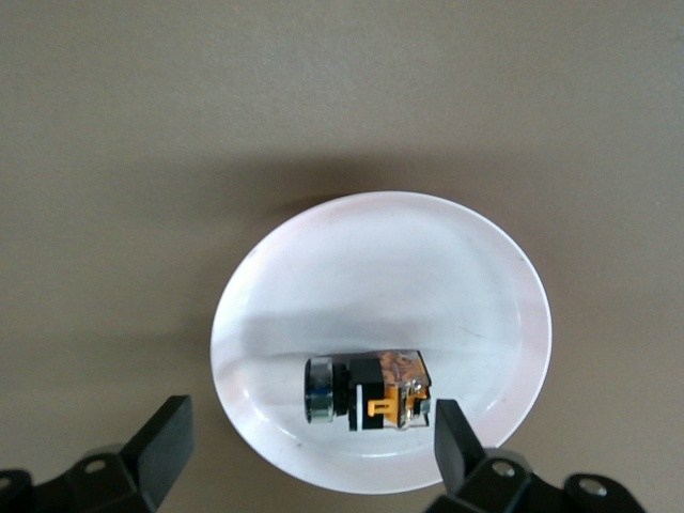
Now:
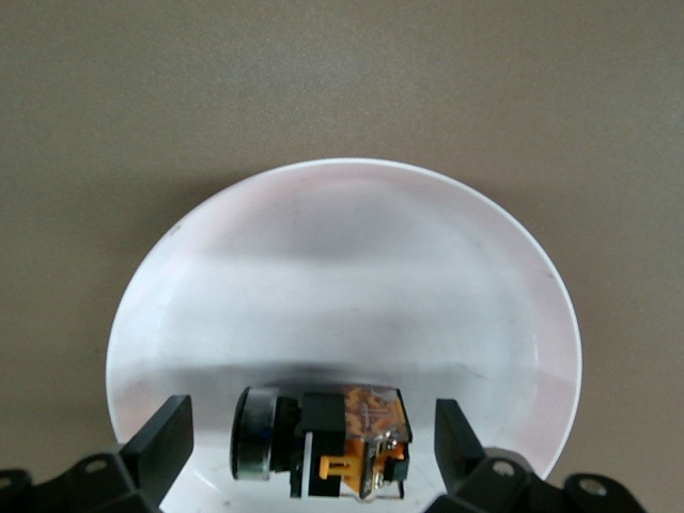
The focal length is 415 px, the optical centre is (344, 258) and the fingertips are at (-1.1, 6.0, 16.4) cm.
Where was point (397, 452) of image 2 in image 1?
[421, 393]
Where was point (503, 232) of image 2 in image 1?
[486, 231]
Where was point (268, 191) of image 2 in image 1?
[312, 219]
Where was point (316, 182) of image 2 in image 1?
[347, 208]
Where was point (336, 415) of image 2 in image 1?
[376, 372]
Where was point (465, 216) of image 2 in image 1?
[457, 221]
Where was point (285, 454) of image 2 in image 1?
[343, 402]
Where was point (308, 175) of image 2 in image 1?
[340, 205]
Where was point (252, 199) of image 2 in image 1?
[301, 225]
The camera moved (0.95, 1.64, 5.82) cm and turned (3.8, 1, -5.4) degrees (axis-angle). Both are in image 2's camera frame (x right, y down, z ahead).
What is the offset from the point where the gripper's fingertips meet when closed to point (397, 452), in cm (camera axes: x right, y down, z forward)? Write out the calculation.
Same point in image 1: (421, 393)
Lens distortion: small
Without the rotation = (421, 393) rotated by (-3.8, -1, 5.4) degrees = (401, 430)
Shift in y = 430 - 452 = -22 px
Pixels from centre = 430 - 258 = 172 px
Depth = (focal length * move down - pixels from centre * move ahead) / shift = (415 * 1.64 - 172 * 5.82) / (-22) = (680.6 - 1001.04) / (-22) = -320.44 / (-22) = 14.6 cm
Right of the camera = (x - centre x) * depth / focal length = (397 - 344) * 14.6 / 415 = 1.9 cm
Down from the camera = (y - centre y) * depth / focal length = (452 - 258) * 14.6 / 415 = 6.8 cm
Offset = (right, down, depth) - fingertips = (1.9, 6.8, 14.6) - (-1.1, 6.0, 16.4) = (3.0, 0.8, -1.8) cm
Between the fingers? maybe
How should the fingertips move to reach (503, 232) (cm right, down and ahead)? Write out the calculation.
Same point in image 1: (486, 231)
Lens distortion: small
Without the rotation = (486, 231) rotated by (-3.8, -1, 5.4) degrees = (478, 272)
Shift in y = 272 - 232 = 40 px
Pixels from centre = 272 - 258 = 14 px
Depth = (focal length * move down - pixels from centre * move ahead) / shift = (415 * 1.64 - 14 * 5.82) / 40 = (680.6 - 81.48) / 40 = 599.12 / 40 = 15.0 cm
Right of the camera = (x - centre x) * depth / focal length = (503 - 344) * 15.0 / 415 = 5.7 cm
Down from the camera = (y - centre y) * depth / focal length = (232 - 258) * 15.0 / 415 = -0.9 cm
Offset = (right, down, depth) - fingertips = (5.7, -0.9, 15.0) - (-1.1, 6.0, 16.4) = (6.8, -6.9, -1.4) cm
Between the fingers? no
